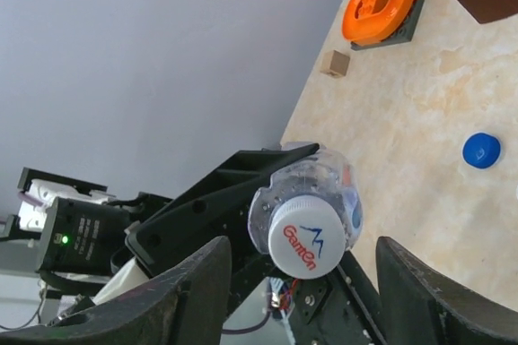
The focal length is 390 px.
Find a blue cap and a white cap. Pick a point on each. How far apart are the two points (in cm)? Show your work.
Blue cap: at (481, 149), depth ~ 33.1 cm
White cap: at (307, 236), depth ~ 15.8 cm
Offset across the image ~ 15.6 cm
Depth offset = 33.1 - 15.8 = 17.3 cm
Straight-line distance = sqrt(offset across the image**2 + depth offset**2) = sqrt(15.6**2 + 17.3**2) = 23.3 cm
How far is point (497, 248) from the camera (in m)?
0.311
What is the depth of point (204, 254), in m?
0.120
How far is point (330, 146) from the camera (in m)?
0.579
